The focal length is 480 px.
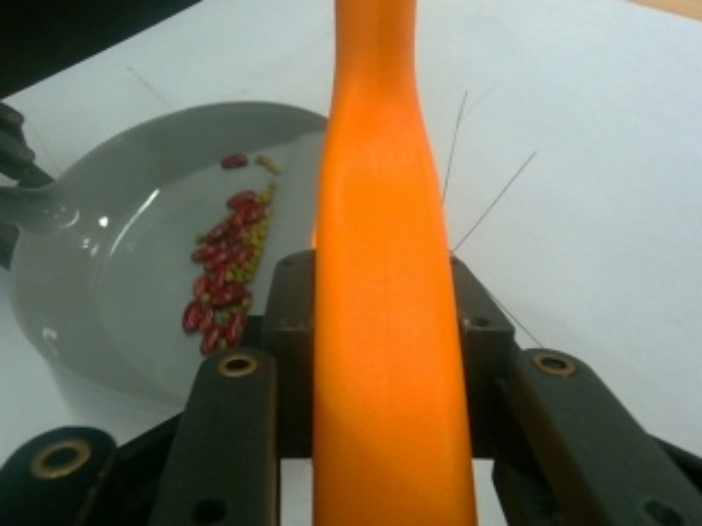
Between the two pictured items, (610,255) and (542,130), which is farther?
(542,130)

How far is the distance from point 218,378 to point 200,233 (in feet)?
0.68

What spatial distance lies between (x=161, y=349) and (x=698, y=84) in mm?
341

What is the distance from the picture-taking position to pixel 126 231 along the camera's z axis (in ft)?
0.87

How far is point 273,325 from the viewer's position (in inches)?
3.08

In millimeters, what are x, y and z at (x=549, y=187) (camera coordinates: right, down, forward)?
(107, -41, 264)

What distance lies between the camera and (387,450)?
0.221 ft

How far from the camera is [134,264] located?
25.4cm

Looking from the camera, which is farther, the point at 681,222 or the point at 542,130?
the point at 542,130

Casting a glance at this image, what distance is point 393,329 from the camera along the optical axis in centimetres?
7.5

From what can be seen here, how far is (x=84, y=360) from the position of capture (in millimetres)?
208

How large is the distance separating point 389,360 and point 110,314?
8.20 inches

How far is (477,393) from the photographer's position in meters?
0.08

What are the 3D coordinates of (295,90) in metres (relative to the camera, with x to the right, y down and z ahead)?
(-0.041, -0.126, 0.346)

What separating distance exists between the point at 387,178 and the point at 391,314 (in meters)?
0.03

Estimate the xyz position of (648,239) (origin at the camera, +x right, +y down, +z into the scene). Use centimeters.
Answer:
(14.2, -1.1, 23.6)

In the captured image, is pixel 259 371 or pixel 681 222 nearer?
pixel 259 371

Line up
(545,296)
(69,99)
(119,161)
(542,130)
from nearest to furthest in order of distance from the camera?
(545,296) → (119,161) → (542,130) → (69,99)

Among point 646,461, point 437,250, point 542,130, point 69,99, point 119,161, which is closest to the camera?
point 646,461

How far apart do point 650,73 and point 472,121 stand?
4.56 inches

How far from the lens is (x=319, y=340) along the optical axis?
0.08 metres

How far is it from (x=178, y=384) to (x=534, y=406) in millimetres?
186

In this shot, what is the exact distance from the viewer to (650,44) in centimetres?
32.4
